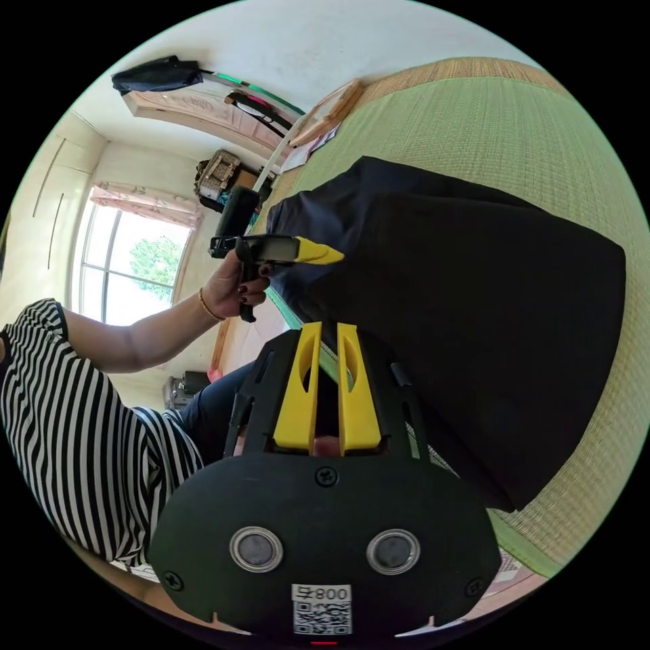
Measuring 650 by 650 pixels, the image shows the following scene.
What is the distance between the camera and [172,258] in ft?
7.919

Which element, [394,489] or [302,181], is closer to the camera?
[394,489]

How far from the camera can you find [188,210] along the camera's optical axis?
2.065 meters

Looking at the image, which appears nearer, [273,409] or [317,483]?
[317,483]

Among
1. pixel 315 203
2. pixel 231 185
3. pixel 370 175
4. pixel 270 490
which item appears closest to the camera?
pixel 270 490

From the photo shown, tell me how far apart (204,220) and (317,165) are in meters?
2.820

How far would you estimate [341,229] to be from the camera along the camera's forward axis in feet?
1.052

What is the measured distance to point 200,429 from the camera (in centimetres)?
31.8

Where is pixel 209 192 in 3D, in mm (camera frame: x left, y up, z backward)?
(1450, 1670, -1705)

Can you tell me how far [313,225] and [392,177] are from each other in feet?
0.678

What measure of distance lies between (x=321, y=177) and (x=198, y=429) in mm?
742

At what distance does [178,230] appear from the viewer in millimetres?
2223

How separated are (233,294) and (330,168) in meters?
0.485

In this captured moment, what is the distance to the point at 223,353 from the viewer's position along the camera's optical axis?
3.309 metres

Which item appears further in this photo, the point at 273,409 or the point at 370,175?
the point at 370,175

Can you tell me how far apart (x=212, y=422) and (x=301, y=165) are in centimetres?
95.5

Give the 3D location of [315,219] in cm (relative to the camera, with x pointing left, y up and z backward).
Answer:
(2.7, 24.7, -38.9)

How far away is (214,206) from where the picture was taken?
209.8cm

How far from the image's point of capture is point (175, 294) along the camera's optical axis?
2649 mm

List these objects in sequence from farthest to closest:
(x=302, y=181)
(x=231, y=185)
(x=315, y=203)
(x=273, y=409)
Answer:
(x=231, y=185), (x=302, y=181), (x=315, y=203), (x=273, y=409)

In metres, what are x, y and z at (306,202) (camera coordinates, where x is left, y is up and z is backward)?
(0.055, 0.323, -0.425)

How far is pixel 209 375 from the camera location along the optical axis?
3.186 metres

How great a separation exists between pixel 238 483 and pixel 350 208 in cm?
38.3
